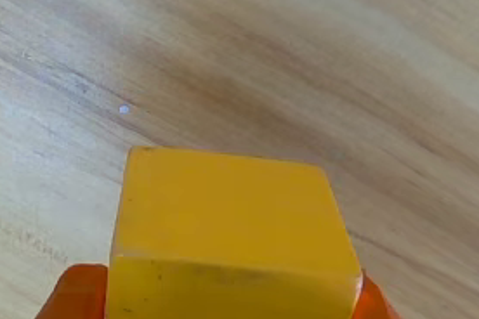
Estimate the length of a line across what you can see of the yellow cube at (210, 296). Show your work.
Physical size ≈ 4.4 cm
Endpoints: (109, 284), (352, 313)
Apparent size = sqrt((352 - 109)^2 + (313 - 284)^2) = 245 px
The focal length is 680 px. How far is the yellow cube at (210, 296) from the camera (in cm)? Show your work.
Distance from the camera = focal length * physical size / apparent size = 680 * 4.4 / 245 = 12.2 cm
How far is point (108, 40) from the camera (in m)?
0.20
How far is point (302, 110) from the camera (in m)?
0.21
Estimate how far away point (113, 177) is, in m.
0.22
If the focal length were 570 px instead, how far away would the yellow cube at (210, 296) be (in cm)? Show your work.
Distance from the camera = focal length * physical size / apparent size = 570 * 4.4 / 245 = 10.2 cm
